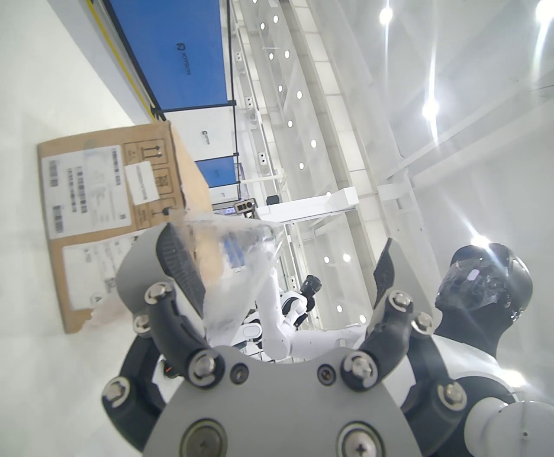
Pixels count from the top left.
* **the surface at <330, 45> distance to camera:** 626.1 centimeters
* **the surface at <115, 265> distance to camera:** 23.4 centimeters
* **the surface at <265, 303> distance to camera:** 68.1 centimeters
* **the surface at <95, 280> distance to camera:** 22.9 centimeters
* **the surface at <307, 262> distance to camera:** 810.3 centimeters
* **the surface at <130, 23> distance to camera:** 171.9 centimeters
